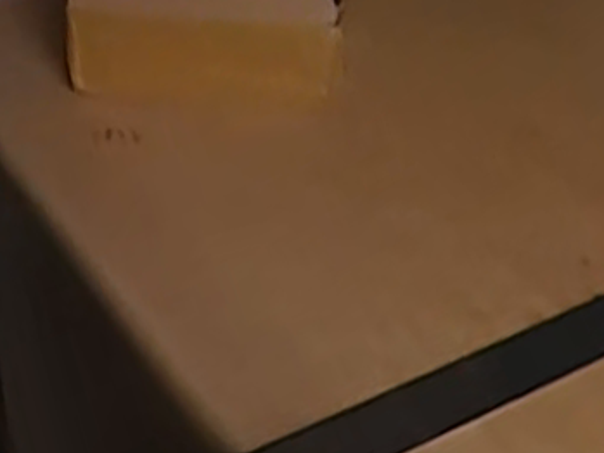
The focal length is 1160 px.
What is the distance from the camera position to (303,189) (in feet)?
1.87

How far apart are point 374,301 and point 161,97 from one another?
0.537 ft

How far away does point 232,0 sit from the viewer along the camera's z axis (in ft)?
1.89

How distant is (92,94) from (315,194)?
0.13m

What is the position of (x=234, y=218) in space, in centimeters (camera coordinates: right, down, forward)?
(-3.2, -0.4, 54.5)

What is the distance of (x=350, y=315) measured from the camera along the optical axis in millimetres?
502

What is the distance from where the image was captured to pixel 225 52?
58.1 cm

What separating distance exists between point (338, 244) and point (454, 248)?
0.05 m

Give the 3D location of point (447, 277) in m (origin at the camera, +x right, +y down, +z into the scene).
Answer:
(0.064, 0.022, 0.517)

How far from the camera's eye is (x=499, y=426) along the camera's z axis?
446 mm

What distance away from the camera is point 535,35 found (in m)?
0.73

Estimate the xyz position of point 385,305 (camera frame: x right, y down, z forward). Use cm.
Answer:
(3.6, 3.4, 50.5)

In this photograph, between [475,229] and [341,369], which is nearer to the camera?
[341,369]

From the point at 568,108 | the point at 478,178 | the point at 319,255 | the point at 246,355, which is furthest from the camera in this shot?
the point at 568,108

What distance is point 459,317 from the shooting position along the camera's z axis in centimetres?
49.5

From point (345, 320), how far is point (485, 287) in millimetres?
63

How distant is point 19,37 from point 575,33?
1.143 feet

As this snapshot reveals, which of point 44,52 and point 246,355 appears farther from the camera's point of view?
point 44,52

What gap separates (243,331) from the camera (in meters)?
0.48

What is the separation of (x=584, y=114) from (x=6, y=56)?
12.58 inches

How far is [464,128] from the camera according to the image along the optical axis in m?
0.61

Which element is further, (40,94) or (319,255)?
(40,94)

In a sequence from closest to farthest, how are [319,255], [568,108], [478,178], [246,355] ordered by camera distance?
[246,355]
[319,255]
[478,178]
[568,108]
